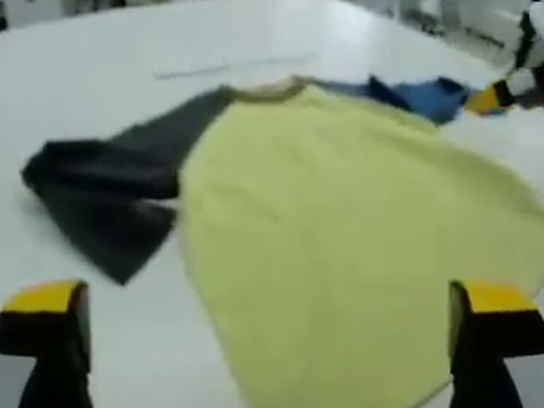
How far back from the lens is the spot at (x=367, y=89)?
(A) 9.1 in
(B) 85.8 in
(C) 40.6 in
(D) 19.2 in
D
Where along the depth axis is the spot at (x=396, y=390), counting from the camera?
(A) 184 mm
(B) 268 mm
A
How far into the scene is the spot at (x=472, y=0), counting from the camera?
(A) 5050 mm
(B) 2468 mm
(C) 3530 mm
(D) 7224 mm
C
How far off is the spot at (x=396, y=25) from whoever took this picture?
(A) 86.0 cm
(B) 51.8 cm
A
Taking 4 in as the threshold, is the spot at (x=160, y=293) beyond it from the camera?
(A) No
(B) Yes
B
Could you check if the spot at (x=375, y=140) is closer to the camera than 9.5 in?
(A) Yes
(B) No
B
